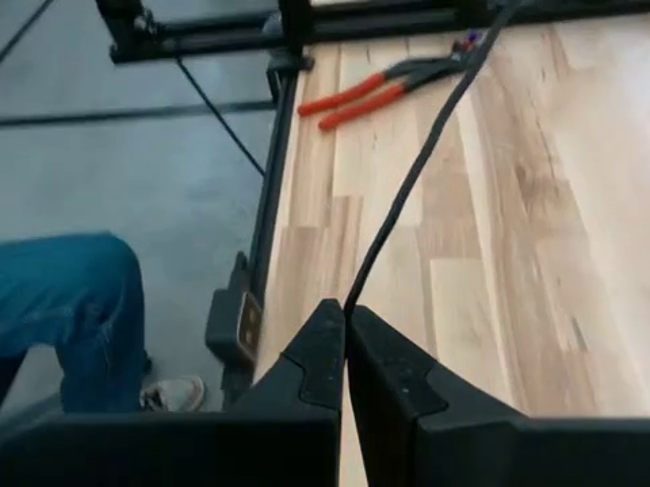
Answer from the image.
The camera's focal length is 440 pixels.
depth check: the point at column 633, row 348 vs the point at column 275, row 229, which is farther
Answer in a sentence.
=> Out of the point at column 633, row 348 and the point at column 275, row 229, the one further from the camera is the point at column 275, row 229.
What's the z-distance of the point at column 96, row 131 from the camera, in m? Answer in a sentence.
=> The depth at the point at column 96, row 131 is 1.773 m.
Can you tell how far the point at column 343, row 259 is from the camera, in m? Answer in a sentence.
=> From the look of it, the point at column 343, row 259 is 0.390 m from the camera.
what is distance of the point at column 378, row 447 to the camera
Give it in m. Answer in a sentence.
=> The camera is separated from the point at column 378, row 447 by 0.076 m.
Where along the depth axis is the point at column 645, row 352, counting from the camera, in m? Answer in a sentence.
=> Looking through the camera, the point at column 645, row 352 is about 0.317 m away.
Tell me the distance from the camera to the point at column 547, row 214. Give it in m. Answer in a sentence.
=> The point at column 547, row 214 appears at a camera distance of 0.393 m.
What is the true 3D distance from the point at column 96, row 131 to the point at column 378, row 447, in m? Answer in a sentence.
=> The point at column 378, row 447 lies at a distance from the point at column 96, row 131 of about 2.013 m.
